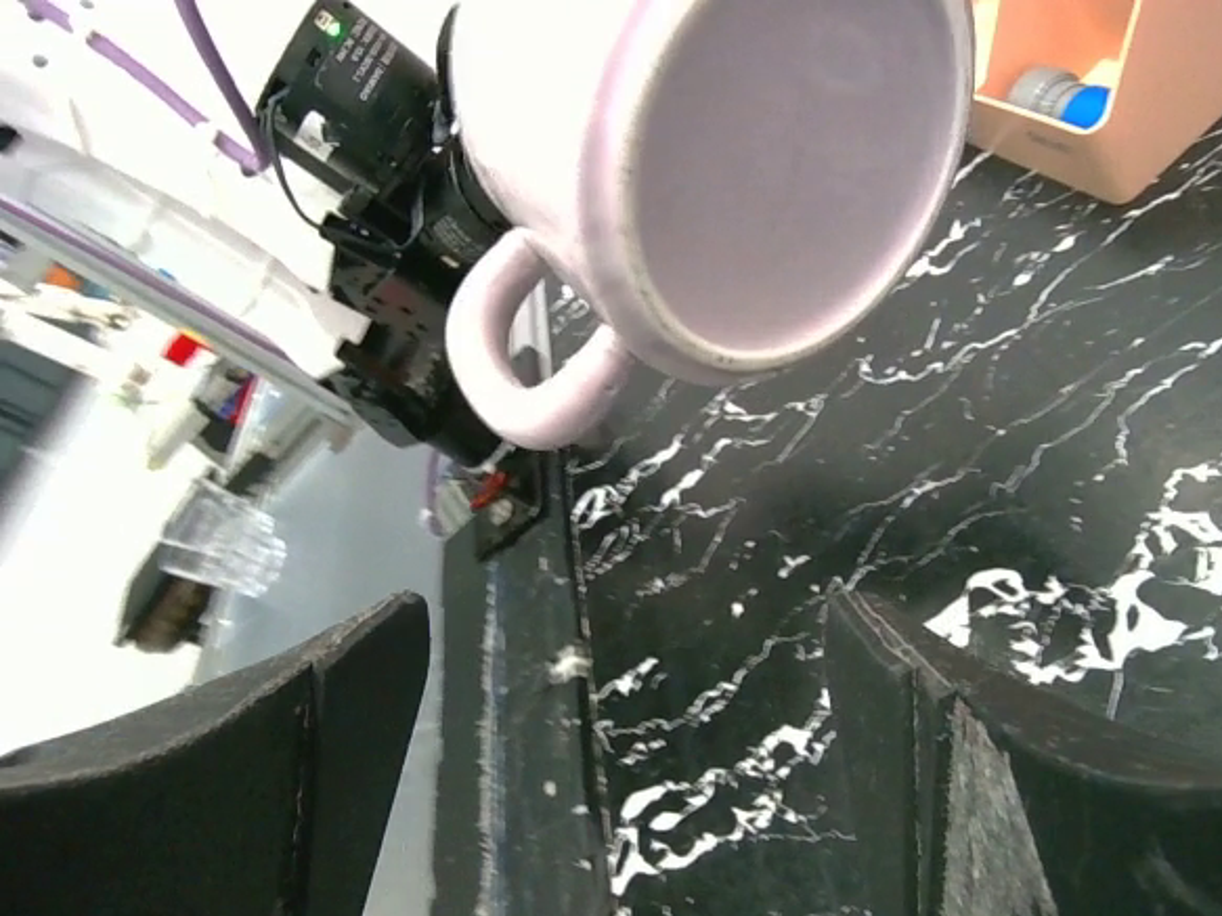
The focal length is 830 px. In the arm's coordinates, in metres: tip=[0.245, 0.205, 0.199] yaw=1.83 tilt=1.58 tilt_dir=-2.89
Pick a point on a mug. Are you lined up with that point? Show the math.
Mug: at (728, 168)
Where the gripper would land if lowered straight down: (1016, 847)
Gap right in the picture ≈ 0.046 m (as if seen from straight overhead; perspective puts the point's pixel left of the landing spot)
Gap up in the picture ≈ 0.068 m
Picture right, in the arm's axes = (cos(yaw), sin(yaw)) = (cos(1.83), sin(1.83)) = (-0.256, 0.967)
Picture up, in the arm's axes = (-sin(yaw), cos(yaw)) = (-0.967, -0.256)
Move = gap right × picture right + gap up × picture up = 0.046 × (-0.256, 0.967) + 0.068 × (-0.967, -0.256) = (-0.078, 0.027) m
Goal = tip + move = (0.245, 0.205) + (-0.078, 0.027) = (0.167, 0.232) m
Length of the move = √((-0.078)² + 0.027²) = 0.083 m
Lined up (within 0.02 m)? 0.083 ≥ 0.02, so no
